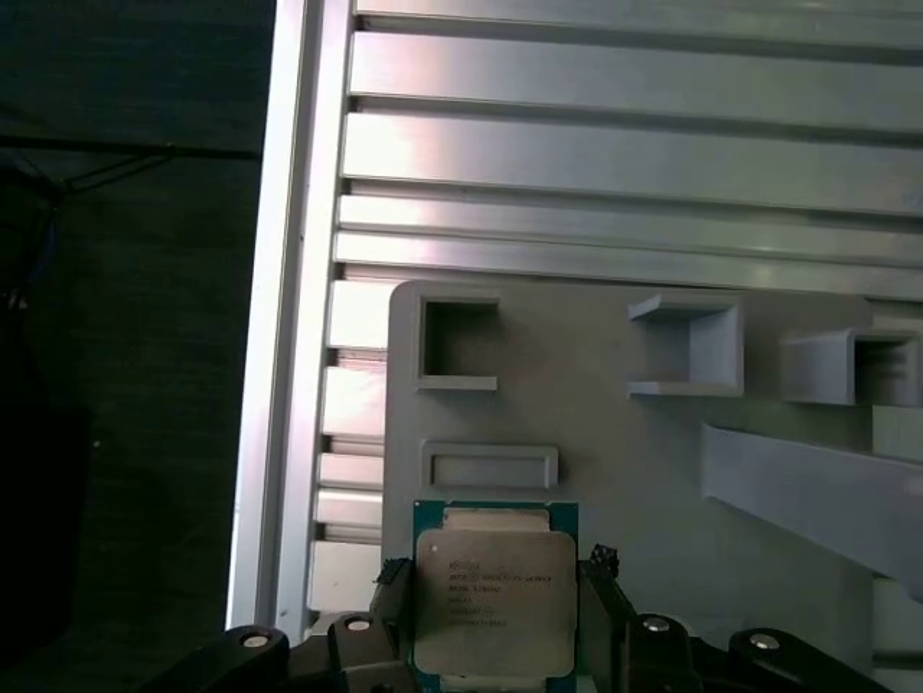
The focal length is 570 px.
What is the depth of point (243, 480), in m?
0.261
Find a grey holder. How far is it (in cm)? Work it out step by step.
Location: (851, 367)
Endpoints: (851, 405), (853, 328)
Apparent size = sqrt((853 - 851)^2 + (405 - 328)^2) = 77 px
True size ≈ 2.9 cm
Distance from the camera = focal length * true size / apparent size = 570 * 2.9 / 77 = 21.5 cm
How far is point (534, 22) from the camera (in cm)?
26.9
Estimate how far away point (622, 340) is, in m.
0.256
